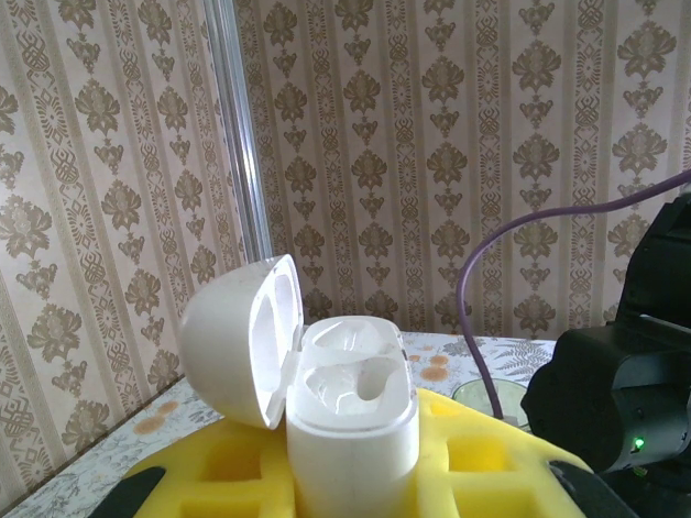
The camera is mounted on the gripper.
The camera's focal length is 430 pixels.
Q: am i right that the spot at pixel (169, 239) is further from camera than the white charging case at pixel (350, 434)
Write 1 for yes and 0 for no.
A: 1
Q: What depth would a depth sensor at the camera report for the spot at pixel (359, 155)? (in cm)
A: 78.3 centimetres
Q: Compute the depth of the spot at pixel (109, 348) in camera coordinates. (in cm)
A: 60.2 centimetres
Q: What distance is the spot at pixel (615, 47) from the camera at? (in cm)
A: 60.1 centimetres
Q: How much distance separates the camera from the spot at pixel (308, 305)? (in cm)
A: 90.8 centimetres
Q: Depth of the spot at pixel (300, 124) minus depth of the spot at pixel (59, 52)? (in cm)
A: 27.0 centimetres
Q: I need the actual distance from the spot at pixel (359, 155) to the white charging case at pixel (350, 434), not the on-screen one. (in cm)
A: 75.7 centimetres
